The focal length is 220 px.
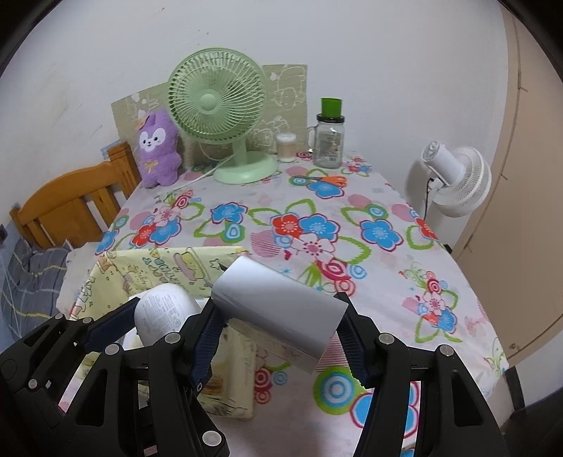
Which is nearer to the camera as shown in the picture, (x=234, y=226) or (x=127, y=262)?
(x=127, y=262)

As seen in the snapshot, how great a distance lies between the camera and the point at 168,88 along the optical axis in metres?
0.317

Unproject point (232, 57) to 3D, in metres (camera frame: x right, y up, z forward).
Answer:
(-0.086, 0.333, 0.279)

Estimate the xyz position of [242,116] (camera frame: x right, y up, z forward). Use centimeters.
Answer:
(-7.1, 24.0, 36.4)

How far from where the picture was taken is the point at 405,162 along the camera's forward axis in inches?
27.74

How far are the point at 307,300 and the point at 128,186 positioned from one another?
28.56 inches

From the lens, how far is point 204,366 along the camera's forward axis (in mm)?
75

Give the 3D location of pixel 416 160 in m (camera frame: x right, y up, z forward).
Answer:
(0.549, 0.325, 0.700)

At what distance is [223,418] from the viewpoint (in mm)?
164

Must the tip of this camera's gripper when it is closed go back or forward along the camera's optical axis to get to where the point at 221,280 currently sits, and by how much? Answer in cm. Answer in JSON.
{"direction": "back", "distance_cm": 3.5}

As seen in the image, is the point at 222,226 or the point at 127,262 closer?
the point at 127,262

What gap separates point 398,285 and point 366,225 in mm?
135

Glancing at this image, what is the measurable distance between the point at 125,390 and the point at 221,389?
5.88 inches

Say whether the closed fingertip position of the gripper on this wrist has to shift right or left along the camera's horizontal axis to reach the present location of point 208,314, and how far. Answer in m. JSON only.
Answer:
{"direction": "left", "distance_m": 0.034}

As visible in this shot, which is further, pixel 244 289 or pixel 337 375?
pixel 337 375

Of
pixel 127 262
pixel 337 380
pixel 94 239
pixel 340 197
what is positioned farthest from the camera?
pixel 94 239

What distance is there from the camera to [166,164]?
0.499 metres

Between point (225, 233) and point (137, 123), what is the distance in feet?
1.602

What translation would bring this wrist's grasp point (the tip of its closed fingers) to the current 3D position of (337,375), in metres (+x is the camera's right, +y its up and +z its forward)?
(0.062, -0.110, 0.068)

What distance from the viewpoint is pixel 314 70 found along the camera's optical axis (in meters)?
0.468

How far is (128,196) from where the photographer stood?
0.591 metres

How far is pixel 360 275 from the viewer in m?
0.294

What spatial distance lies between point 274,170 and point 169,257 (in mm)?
396

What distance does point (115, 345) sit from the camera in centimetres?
6.2

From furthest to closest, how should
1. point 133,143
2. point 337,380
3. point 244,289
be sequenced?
point 133,143 → point 337,380 → point 244,289

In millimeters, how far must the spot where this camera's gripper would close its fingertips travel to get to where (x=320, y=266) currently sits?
190

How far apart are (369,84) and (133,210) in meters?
0.767
